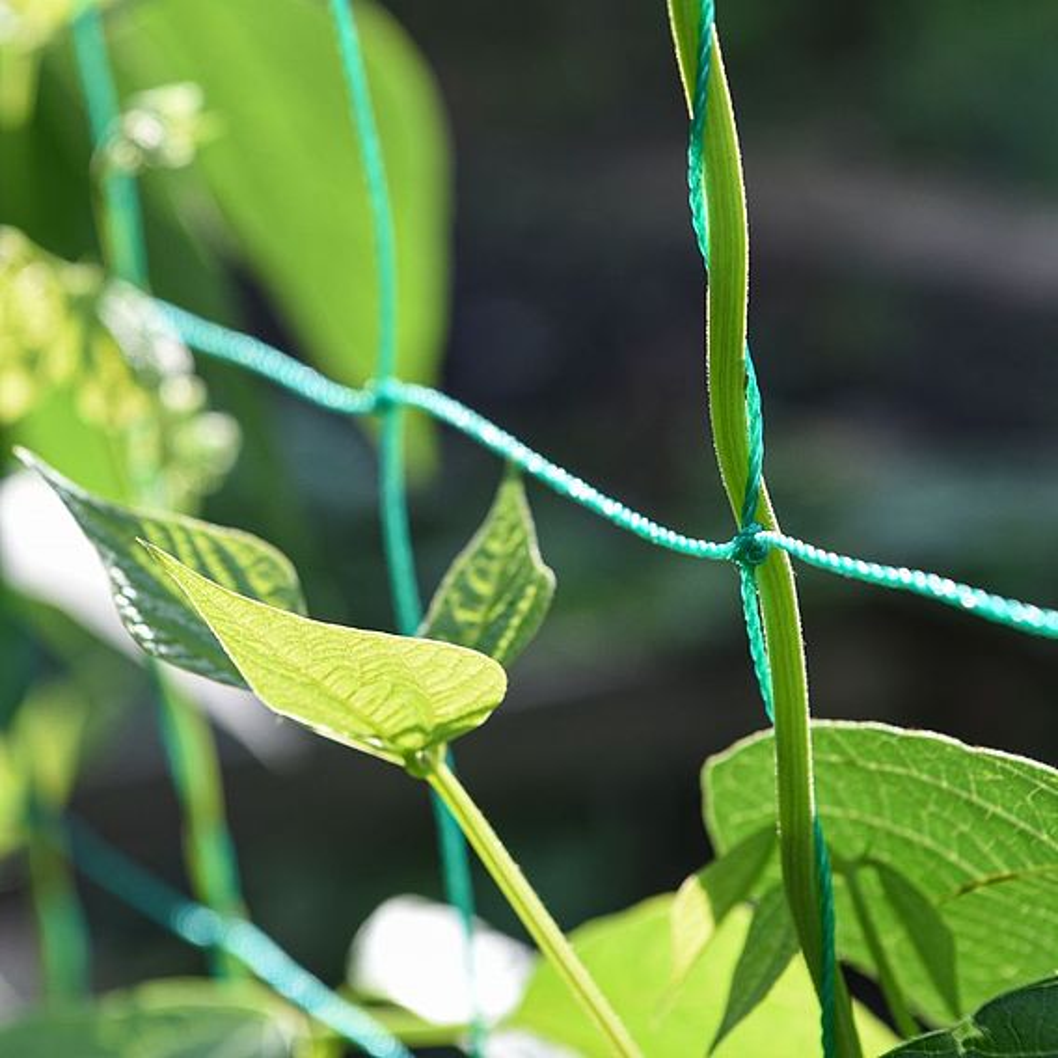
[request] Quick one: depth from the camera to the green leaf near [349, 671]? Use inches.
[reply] Approximately 12.9 inches.
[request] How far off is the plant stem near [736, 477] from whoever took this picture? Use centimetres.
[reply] Roughly 32.6 centimetres from the viewpoint.
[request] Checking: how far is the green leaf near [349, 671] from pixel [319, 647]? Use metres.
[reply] Around 0.009 metres.
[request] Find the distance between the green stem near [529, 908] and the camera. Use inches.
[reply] Close to 13.7 inches.
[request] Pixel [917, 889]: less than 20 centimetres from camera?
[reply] no
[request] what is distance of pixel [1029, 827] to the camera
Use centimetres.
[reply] I'd estimate 33.4 centimetres.
